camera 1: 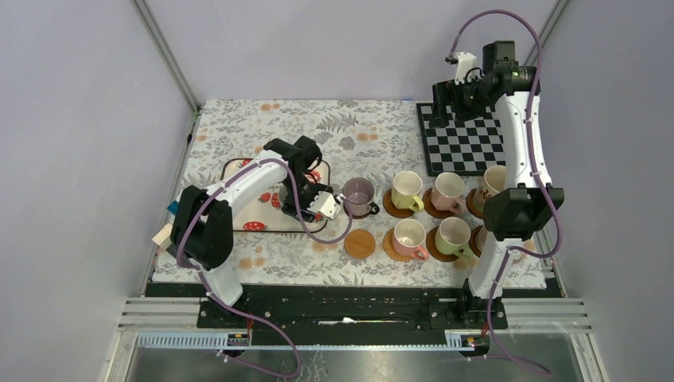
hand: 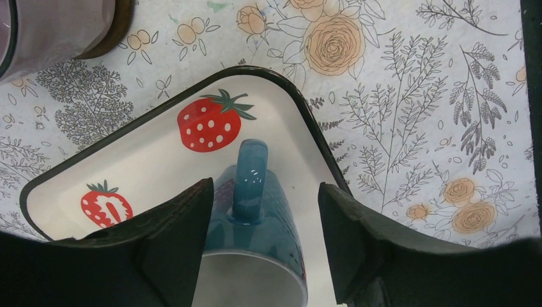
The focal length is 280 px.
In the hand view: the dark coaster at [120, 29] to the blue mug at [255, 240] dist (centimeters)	15.8
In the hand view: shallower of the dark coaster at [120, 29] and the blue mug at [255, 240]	blue mug
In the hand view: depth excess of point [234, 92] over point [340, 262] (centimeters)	9.1
